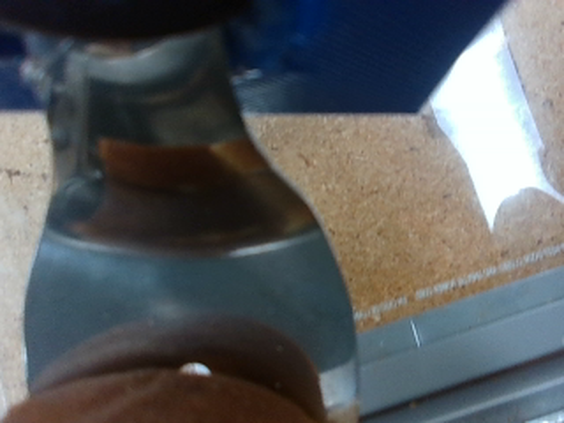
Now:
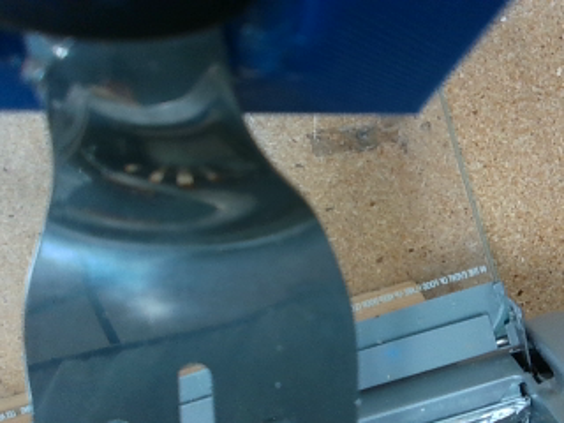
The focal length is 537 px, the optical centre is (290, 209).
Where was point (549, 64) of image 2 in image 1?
out of view
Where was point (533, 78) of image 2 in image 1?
out of view
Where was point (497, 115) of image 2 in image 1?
out of view
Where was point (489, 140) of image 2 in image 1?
out of view
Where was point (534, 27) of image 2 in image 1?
out of view
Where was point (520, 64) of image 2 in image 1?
out of view
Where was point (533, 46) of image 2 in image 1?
out of view
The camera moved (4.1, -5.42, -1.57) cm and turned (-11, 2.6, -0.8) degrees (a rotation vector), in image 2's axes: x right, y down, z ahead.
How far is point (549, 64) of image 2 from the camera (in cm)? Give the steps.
Same point in image 1: out of view, so can't triangulate
Depth ≈ 23.1 cm
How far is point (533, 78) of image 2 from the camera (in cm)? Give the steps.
Same point in image 1: out of view, so can't triangulate
Depth ≈ 23.2 cm
